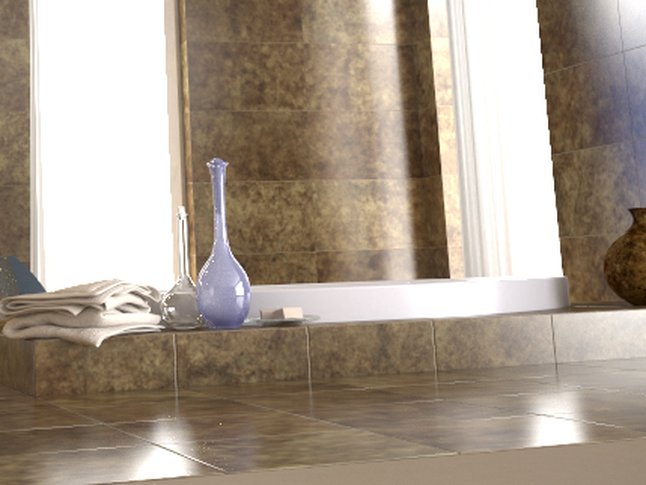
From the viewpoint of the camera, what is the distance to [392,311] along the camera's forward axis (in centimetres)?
347

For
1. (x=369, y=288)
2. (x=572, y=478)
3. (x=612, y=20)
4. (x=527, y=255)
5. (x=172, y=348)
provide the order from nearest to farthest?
(x=572, y=478) < (x=172, y=348) < (x=369, y=288) < (x=612, y=20) < (x=527, y=255)

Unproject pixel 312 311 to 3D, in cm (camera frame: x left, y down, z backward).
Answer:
(3, 17, -342)

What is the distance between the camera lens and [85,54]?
247 inches

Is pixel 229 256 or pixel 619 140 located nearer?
pixel 229 256

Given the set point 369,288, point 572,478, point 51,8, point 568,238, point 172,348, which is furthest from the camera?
point 51,8

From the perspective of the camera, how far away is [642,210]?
151 inches

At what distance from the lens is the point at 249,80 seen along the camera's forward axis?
6627mm

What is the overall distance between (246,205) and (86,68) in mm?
1058

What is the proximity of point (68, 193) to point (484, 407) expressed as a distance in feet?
13.4

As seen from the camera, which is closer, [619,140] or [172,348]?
[172,348]

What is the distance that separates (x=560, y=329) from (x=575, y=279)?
7.59 ft

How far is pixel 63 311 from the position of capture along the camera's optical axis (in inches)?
118

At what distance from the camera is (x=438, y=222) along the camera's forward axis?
6857mm

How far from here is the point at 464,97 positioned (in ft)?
21.2

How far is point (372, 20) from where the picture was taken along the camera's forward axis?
6.91 metres

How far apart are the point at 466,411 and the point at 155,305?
1.28m

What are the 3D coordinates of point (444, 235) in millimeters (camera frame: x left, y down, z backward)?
(-610, -48, -6809)

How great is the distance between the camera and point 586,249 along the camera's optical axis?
18.7 feet

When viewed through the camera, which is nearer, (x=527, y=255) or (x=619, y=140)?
(x=619, y=140)

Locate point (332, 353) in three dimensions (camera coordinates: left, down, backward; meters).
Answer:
(-0.02, 0.26, -3.26)

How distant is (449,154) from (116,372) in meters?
4.00

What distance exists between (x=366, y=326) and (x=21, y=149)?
3306 mm
